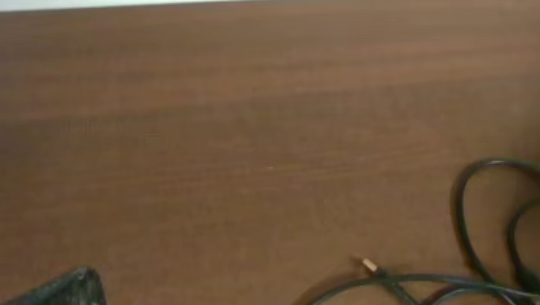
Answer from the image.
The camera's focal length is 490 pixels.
<question>Distance of pixel (264, 254) from camera < 35 in? Answer yes or no.</question>
<answer>Yes</answer>
<question>Give me the depth of pixel (90, 2).</question>
<answer>Approximately 22.3 in</answer>
<question>what is distance of pixel (293, 226) to the camera</question>
<answer>Approximately 16.8 in</answer>
<question>What's the range from the camera to pixel (338, 27)?</question>
<answer>Approximately 22.2 in</answer>
<question>How far is pixel (32, 143) from me, looking through this camera?</question>
<answer>Approximately 18.6 in</answer>
<question>Using depth, how far is pixel (276, 44) from pixel (338, 27)?</question>
<answer>Approximately 3.1 in</answer>
<question>What distance separates pixel (276, 44) from the camera?</question>
<answer>Approximately 21.5 in</answer>
<question>Say whether pixel (429, 92) is located less than 11 in from the camera that shot this. Answer yes or no.</question>
<answer>No</answer>
